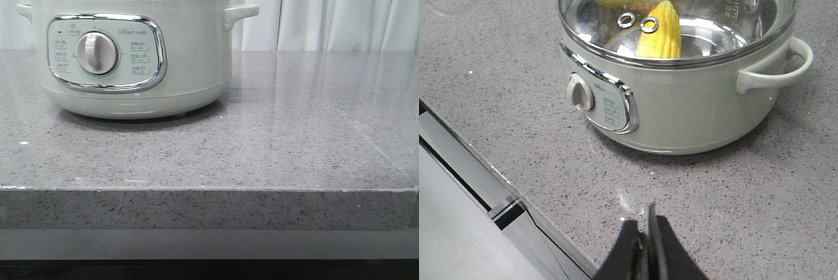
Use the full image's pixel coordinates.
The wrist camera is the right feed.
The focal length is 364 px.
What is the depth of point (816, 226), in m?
0.35
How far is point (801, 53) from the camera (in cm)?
32.7
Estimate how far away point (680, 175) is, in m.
0.40
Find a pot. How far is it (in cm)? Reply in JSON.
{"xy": [686, 89], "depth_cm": 31.7}
